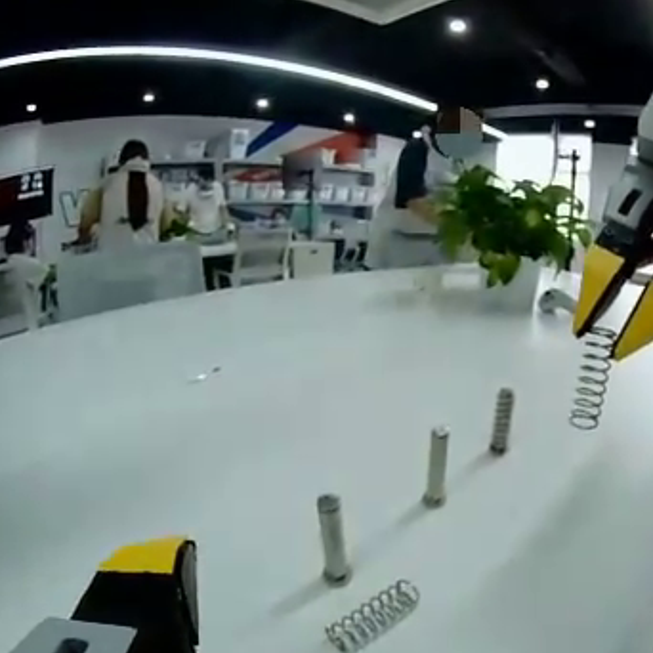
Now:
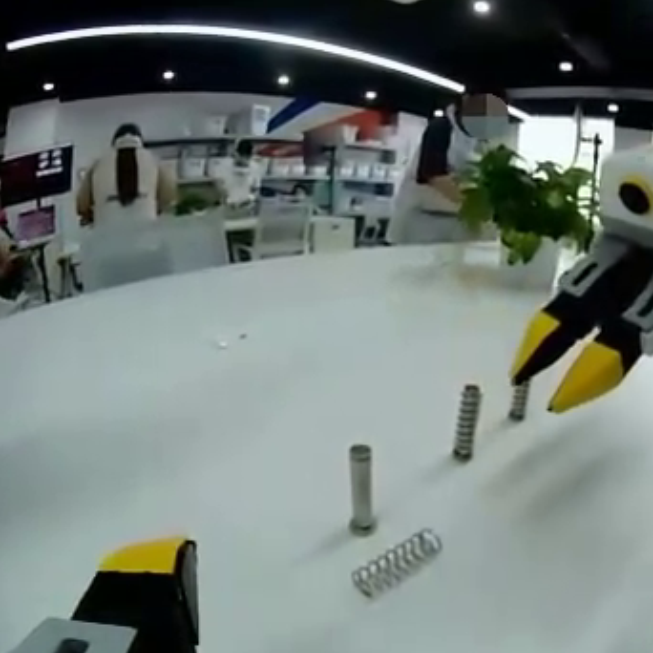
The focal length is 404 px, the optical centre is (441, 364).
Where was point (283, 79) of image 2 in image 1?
[262, 102]
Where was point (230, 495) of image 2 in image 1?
[201, 541]
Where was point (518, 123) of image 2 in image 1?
[495, 141]
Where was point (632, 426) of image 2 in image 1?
[619, 452]
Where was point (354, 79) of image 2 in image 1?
[331, 101]
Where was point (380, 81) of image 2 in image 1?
[357, 103]
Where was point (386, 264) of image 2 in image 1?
[366, 289]
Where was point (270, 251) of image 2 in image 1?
[249, 276]
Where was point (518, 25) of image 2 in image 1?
[493, 44]
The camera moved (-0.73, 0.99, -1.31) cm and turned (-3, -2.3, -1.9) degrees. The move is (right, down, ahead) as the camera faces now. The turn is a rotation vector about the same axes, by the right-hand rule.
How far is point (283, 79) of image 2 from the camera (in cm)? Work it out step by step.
Same point in image 1: (262, 102)
Lens distortion: too large to triangulate
Estimated depth ≈ 378.4 cm
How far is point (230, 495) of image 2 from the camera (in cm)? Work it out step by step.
Same point in image 1: (201, 541)
Lens distortion: too large to triangulate
Estimated depth ≈ 22.7 cm
